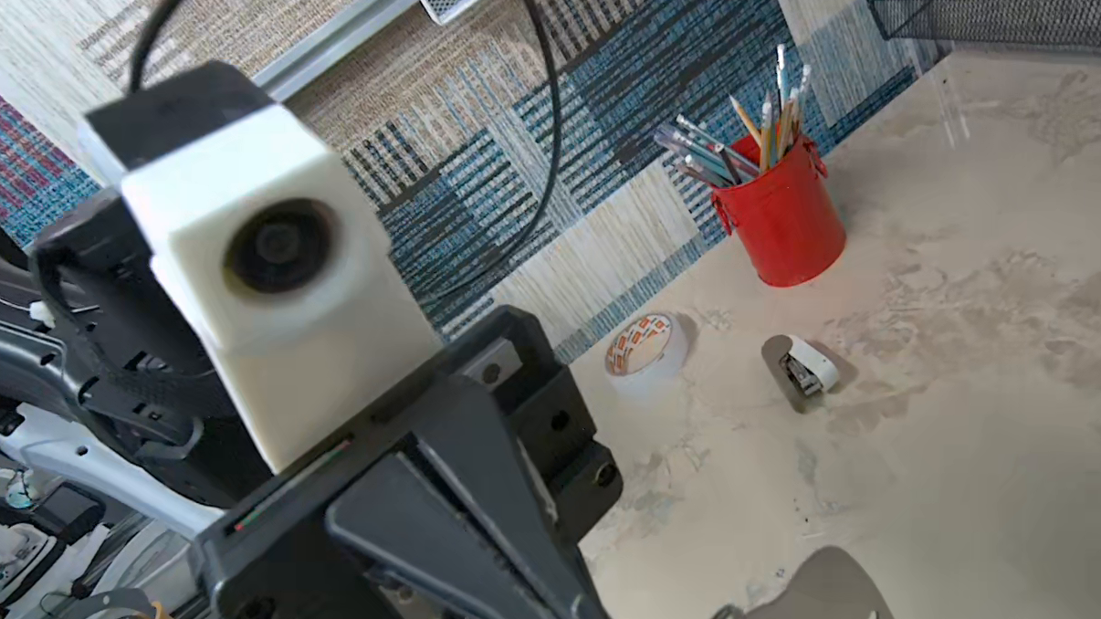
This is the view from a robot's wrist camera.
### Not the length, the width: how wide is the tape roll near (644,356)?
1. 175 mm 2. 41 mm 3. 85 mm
3

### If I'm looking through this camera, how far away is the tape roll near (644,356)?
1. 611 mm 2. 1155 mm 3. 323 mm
1

